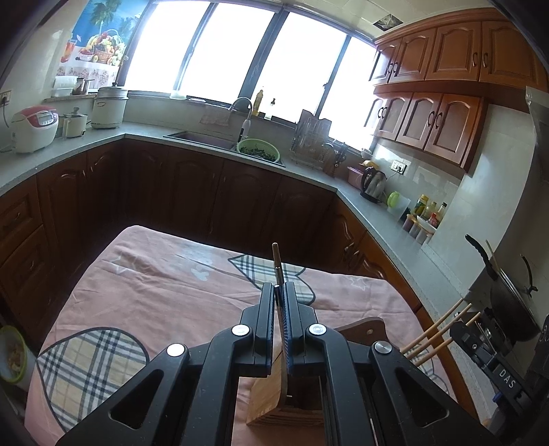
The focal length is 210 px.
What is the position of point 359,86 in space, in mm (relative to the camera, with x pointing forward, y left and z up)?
(1524, -775, 1404)

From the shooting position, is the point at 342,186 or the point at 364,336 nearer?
the point at 364,336

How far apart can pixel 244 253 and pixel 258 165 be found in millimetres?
621

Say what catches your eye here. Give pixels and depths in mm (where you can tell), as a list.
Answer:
- thin metal utensil handle [276,261]
- wooden utensil holder [275,395]: 141 mm
- kettle [374,180]: 1322 mm
- pink cloth [154,281]: 322 mm
- green colander [258,146]: 1420 mm
- L-shaped counter [377,213]

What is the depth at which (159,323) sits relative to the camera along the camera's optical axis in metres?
0.261

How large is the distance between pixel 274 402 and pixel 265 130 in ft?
5.621

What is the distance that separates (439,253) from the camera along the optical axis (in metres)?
0.770

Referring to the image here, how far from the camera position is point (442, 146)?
769 mm

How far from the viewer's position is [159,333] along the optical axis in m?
0.247

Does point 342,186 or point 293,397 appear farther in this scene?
point 342,186

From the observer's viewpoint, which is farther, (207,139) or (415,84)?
(207,139)

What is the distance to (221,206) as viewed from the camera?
1.279 m

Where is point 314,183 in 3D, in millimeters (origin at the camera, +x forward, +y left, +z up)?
(1255, -222, 314)

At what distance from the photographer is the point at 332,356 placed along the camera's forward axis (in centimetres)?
6.0

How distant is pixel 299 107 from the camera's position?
1.634 metres

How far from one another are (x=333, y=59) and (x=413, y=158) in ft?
3.802

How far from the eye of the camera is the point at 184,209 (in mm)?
1261

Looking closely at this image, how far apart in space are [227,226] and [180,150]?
1.883ft
